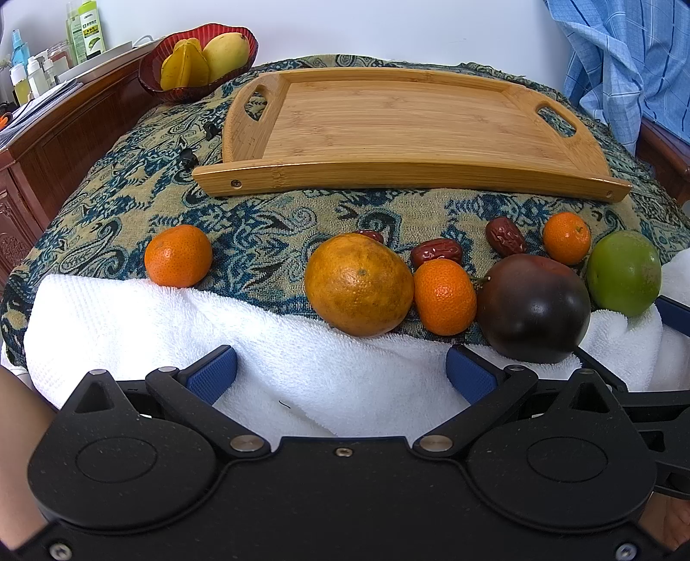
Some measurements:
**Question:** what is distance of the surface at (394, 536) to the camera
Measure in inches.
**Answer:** It's roughly 1.5 in from the lens.

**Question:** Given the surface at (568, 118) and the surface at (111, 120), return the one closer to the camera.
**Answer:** The surface at (568, 118) is closer.

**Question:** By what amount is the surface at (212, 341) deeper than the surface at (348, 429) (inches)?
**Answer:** 0.9 in, approximately.

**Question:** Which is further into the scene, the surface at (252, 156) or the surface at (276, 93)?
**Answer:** I think the surface at (276, 93).

